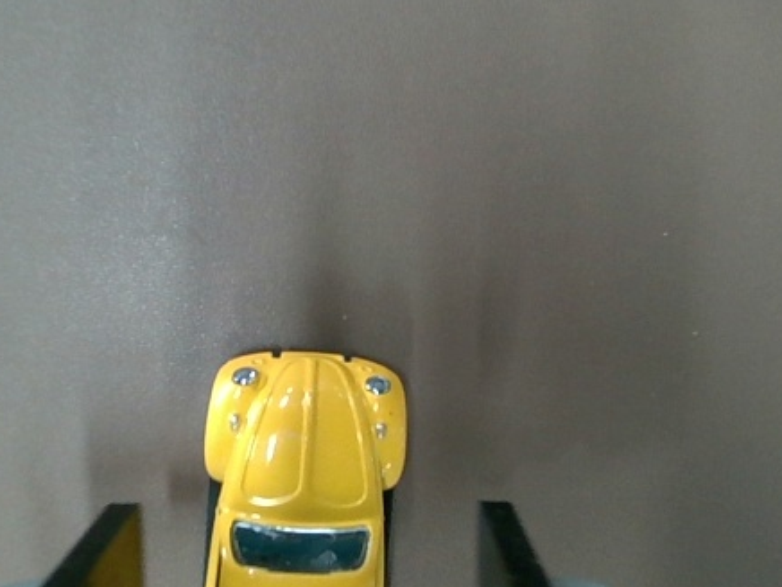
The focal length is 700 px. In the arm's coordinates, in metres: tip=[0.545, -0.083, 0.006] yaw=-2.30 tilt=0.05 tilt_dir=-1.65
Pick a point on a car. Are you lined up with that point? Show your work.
Car: pixel (307, 562)
Where the gripper would land: (309, 525)
Offset right in the image ≈ 0.000 m
Offset up in the image ≈ 0.000 m
Image right, in the arm's axes = (cos(yaw), sin(yaw)) = (cos(-2.30), sin(-2.30)) = (-0.666, -0.746)
Image up, in the arm's axes = (-sin(yaw), cos(yaw)) = (0.746, -0.666)
Move = offset right × image right + offset up × image up = 0.000 × (-0.666, -0.746) + 0.000 × (0.746, -0.666) = (0.000, 0.000) m
New position = tip + move = (0.545, -0.083) + (0.000, 0.000) = (0.545, -0.083) m
Distance to move = √(0.000² + 0.000²) = 0.000 m
Lined up (within 0.02 m)? 0.000 < 0.02, so yes
